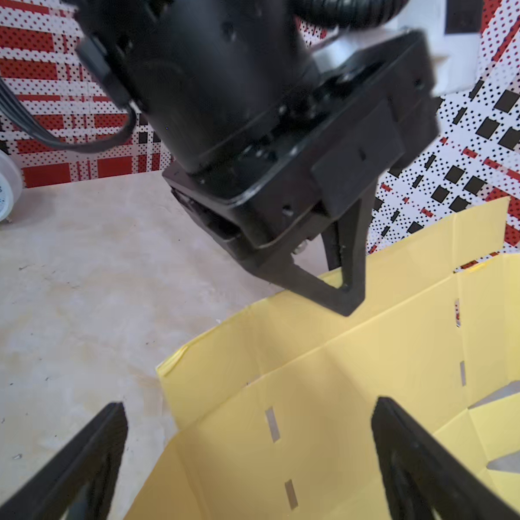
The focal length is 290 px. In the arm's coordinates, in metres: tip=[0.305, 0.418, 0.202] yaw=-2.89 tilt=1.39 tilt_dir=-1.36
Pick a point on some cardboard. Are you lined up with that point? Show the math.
Cardboard: pixel (273, 387)
Spot straight below the gripper: (207, 491)
Error right in the picture ≈ 0.024 m
Error up in the picture ≈ 0.033 m
Picture right, in the arm's axes = (cos(yaw), sin(yaw)) = (cos(-2.89), sin(-2.89)) = (-0.969, -0.249)
Picture up, in the arm's axes = (-sin(yaw), cos(yaw)) = (0.249, -0.969)
Move = error right × picture right + error up × picture up = 0.024 × (-0.969, -0.249) + 0.033 × (0.249, -0.969) = (-0.015, -0.038) m
Goal = tip + move = (0.305, 0.418) + (-0.015, -0.038) = (0.290, 0.380) m
Distance to move = √((-0.015)² + (-0.038)²) = 0.041 m
Lined up (within 0.02 m)? 0.041 ≥ 0.02, so no
